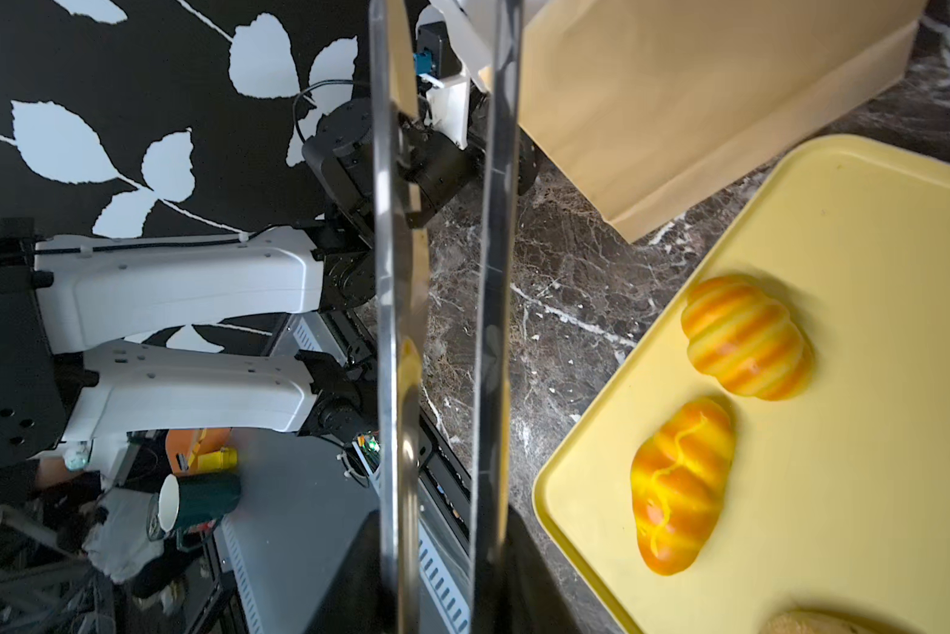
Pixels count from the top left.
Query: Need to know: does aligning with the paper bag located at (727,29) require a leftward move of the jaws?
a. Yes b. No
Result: b. No
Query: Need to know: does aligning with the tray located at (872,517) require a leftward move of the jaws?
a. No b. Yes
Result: a. No
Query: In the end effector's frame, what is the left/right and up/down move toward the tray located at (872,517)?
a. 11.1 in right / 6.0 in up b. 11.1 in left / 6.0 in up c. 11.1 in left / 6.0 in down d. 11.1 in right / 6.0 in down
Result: d. 11.1 in right / 6.0 in down
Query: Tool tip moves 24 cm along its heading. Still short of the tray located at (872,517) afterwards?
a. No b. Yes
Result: a. No
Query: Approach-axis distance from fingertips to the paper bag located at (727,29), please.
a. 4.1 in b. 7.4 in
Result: b. 7.4 in
